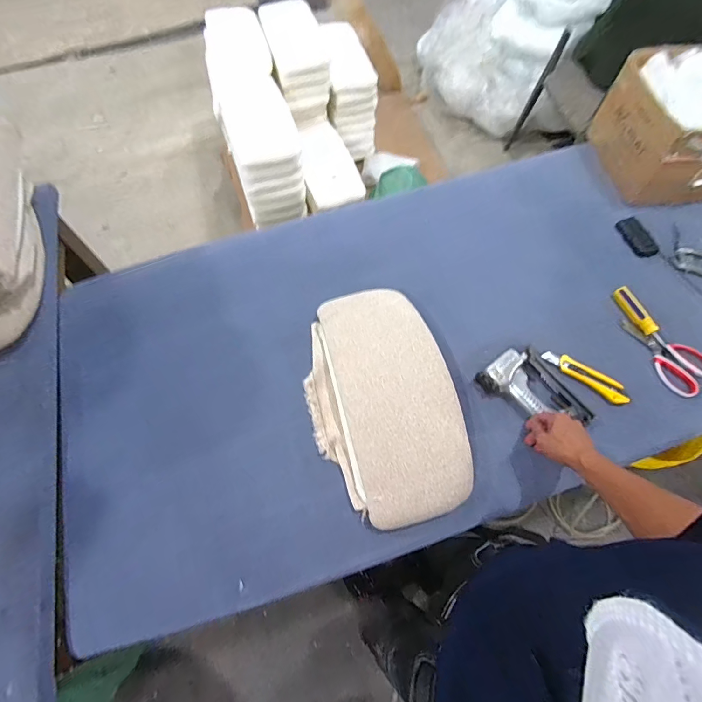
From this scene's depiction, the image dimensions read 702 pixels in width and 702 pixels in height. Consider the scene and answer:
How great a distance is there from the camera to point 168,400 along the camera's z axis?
739 mm

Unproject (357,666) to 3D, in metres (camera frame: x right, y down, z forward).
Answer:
(0.019, 0.963, 1.136)

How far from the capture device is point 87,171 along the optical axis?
1.94m

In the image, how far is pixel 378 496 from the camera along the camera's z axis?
24.42 inches

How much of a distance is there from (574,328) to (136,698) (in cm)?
161.6

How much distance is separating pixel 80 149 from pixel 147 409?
2.20 metres

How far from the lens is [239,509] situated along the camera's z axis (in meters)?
0.68

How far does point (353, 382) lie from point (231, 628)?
1.06 metres

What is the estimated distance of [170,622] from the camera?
59.3 cm

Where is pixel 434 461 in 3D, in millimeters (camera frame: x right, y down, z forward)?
(143, 188, 636)

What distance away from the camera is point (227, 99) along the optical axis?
142.1 cm

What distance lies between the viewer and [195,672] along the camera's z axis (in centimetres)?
115.3

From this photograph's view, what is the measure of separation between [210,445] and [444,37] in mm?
2572

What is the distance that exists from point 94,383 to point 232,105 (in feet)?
3.94

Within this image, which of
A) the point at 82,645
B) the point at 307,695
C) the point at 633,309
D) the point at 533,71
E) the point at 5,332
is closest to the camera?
the point at 82,645

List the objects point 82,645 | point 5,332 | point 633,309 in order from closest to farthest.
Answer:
point 82,645 < point 5,332 < point 633,309

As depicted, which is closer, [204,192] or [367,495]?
[367,495]

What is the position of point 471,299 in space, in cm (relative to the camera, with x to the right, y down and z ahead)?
(27.8, -11.7, 85.5)

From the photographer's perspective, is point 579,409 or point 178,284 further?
point 178,284

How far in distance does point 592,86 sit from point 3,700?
2484mm

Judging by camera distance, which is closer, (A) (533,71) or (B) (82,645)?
(B) (82,645)

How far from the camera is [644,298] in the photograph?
2.625ft

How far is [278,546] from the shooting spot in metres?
0.65
